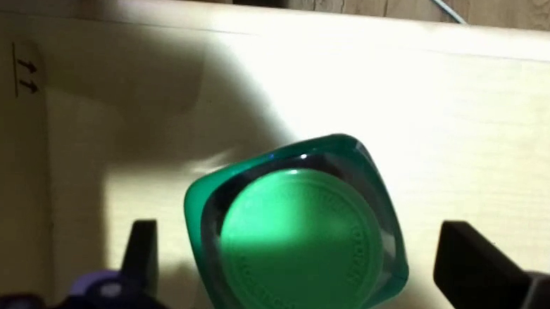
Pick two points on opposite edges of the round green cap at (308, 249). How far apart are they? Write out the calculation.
True size: about 5.5 cm
Edges: (220, 249), (382, 249)
Size in pixels = 382 - 220 = 162 px
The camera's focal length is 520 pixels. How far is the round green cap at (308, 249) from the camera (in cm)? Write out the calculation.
Distance = focal length * true size / size in pixels = 520 * 5.5 / 162 = 17.7 cm
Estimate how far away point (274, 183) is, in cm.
18.1
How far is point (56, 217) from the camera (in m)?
0.390
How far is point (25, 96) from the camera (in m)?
0.347
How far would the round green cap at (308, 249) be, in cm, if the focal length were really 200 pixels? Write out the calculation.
Distance = focal length * true size / size in pixels = 200 * 5.5 / 162 = 6.8 cm
